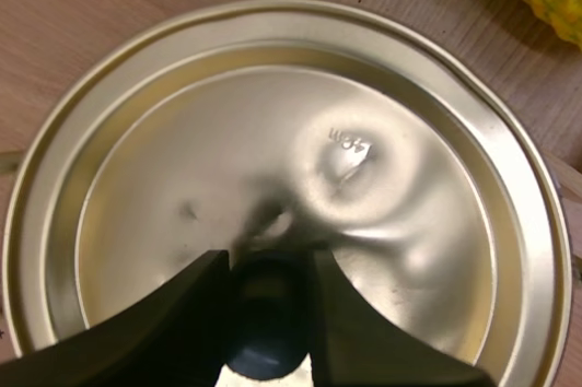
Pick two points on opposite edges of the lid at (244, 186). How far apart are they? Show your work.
Real size ≈ 15.6 cm
Edges: (27, 158), (565, 228)
Apparent size = sqrt((565 - 27)^2 + (228 - 158)^2) = 543 px
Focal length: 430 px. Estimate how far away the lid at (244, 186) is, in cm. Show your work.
Distance from the camera = focal length * real size / apparent size = 430 * 15.6 / 543 = 12.4 cm
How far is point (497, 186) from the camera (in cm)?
12.0
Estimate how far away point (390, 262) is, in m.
0.130
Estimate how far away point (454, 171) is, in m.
0.125
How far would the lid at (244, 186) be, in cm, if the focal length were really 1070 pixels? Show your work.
Distance from the camera = focal length * real size / apparent size = 1070 * 15.6 / 543 = 30.7 cm
